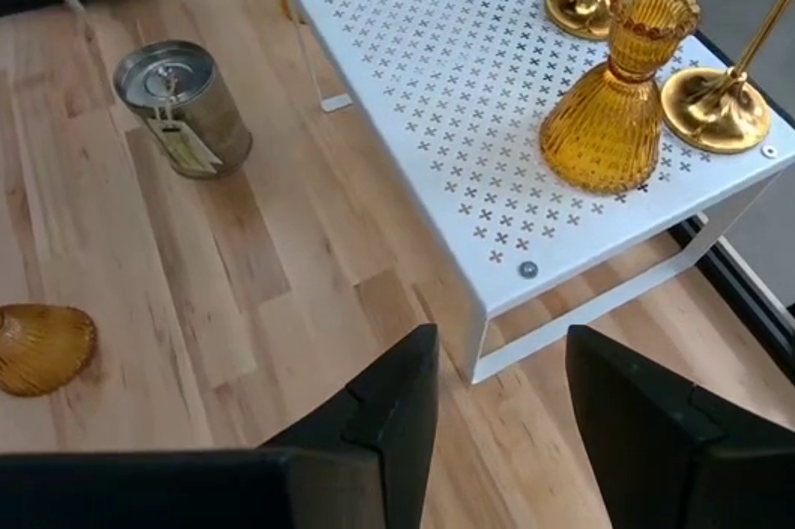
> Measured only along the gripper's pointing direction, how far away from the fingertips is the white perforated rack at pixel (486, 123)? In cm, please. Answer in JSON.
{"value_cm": 20.5}
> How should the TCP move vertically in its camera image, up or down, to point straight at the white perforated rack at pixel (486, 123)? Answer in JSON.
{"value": "up"}
